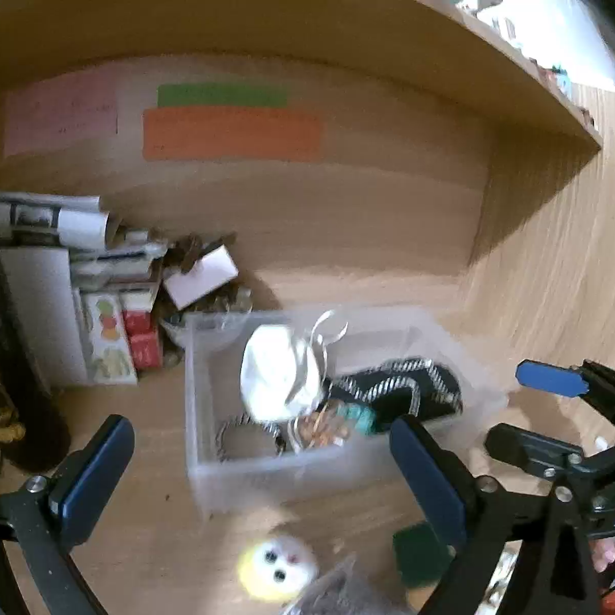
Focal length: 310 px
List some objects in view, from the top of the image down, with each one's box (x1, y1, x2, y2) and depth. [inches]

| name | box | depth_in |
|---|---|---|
| green sticky note | [157, 83, 288, 108] | 10.4 |
| orange sticky note | [143, 106, 323, 162] | 11.3 |
| clear plastic bin | [185, 306, 507, 514] | 11.8 |
| red small box | [123, 310, 152, 336] | 10.9 |
| white pouch | [240, 311, 347, 422] | 9.8 |
| red small box | [128, 328, 163, 370] | 11.7 |
| black pouch | [326, 357, 463, 434] | 9.9 |
| green sponge | [393, 522, 451, 590] | 6.4 |
| yellow white plush toy | [237, 535, 318, 602] | 5.4 |

